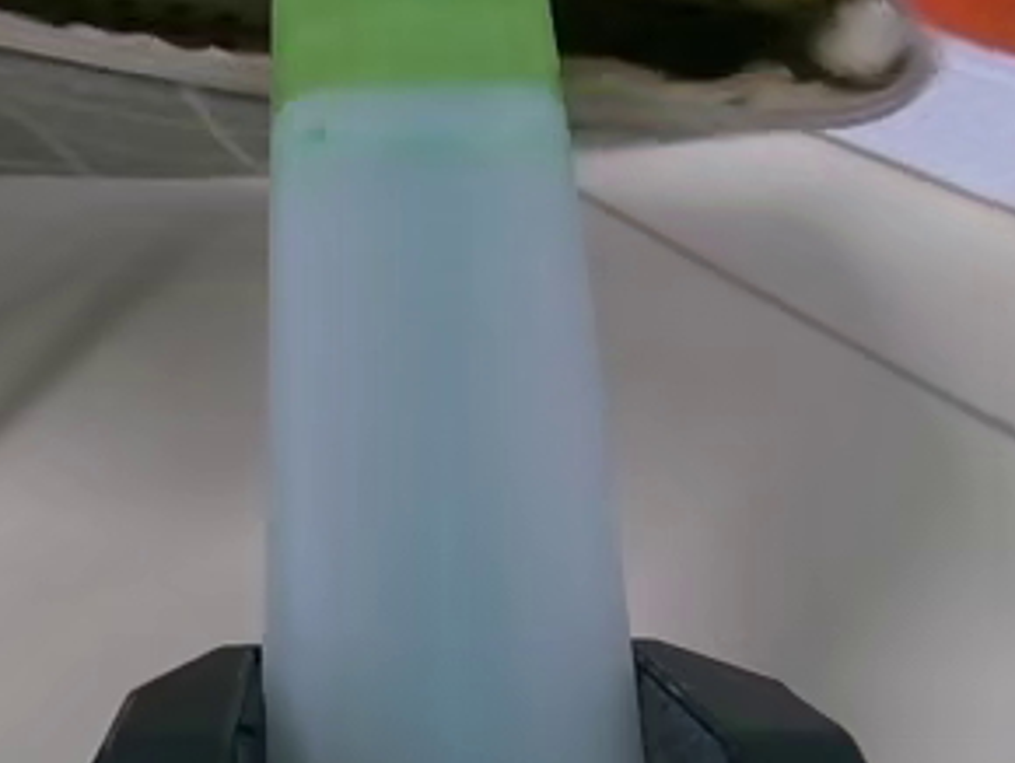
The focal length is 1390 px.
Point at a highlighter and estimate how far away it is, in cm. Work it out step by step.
Location: (435, 456)
Opposite edges: (274, 476), (607, 476)
Size in pixels = 607 - 274 = 333 px
Physical size ~ 2.3 cm
Distance from the camera = focal length * physical size / size in pixels = 1390 * 2.3 / 333 = 9.6 cm
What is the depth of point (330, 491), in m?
0.095
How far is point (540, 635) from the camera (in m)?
0.089
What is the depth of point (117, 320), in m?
0.265
